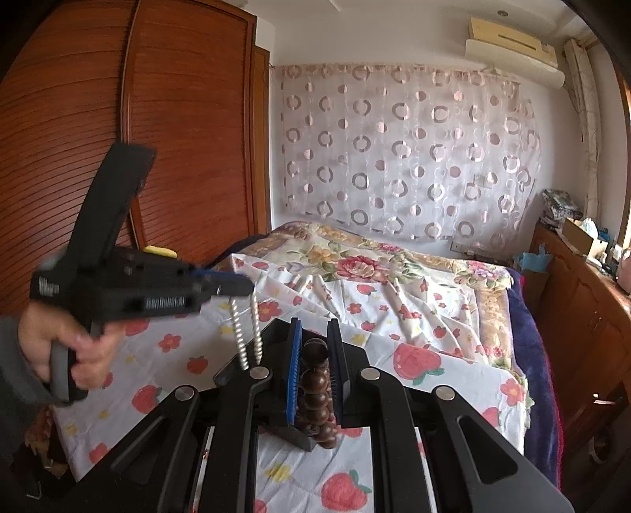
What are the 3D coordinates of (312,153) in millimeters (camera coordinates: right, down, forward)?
(-16, -988, 1972)

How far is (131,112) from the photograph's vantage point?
1.775 feet

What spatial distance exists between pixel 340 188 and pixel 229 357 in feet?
6.25

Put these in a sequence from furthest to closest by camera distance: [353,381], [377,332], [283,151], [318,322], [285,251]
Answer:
[283,151], [285,251], [377,332], [318,322], [353,381]

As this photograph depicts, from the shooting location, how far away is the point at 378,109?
157.7 cm

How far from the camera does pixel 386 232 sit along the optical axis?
6.609ft

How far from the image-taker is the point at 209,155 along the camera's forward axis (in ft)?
3.15

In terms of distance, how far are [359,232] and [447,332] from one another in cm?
151.5

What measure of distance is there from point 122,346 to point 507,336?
1.12m

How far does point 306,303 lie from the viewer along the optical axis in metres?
0.79

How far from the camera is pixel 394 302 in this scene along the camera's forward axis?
34.01 inches

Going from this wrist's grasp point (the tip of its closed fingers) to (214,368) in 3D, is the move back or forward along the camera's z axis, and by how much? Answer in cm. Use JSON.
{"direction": "forward", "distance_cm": 17.7}

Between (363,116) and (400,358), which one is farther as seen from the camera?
(363,116)

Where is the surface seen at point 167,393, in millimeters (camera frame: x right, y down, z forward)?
(-202, 174, 255)

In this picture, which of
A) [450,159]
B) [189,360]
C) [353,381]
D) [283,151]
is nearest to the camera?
[353,381]

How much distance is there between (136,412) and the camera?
0.703 ft

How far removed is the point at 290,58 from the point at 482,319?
242.4cm

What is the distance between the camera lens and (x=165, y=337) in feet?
1.14

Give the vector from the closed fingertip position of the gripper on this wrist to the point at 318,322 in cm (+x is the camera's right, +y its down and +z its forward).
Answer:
(0.5, 5.9, 27.2)

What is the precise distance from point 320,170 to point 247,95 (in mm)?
1084

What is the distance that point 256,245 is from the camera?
48.68 inches

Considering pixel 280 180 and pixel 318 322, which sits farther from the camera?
pixel 280 180

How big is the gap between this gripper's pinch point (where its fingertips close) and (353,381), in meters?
0.05

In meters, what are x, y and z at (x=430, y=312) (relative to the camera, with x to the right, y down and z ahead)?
(0.421, 0.168, 0.798)

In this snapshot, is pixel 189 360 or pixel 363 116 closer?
pixel 189 360

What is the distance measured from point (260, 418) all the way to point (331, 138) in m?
2.11

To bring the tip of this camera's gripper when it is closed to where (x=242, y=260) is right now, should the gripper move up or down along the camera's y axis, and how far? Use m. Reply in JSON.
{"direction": "up", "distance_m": 0.060}
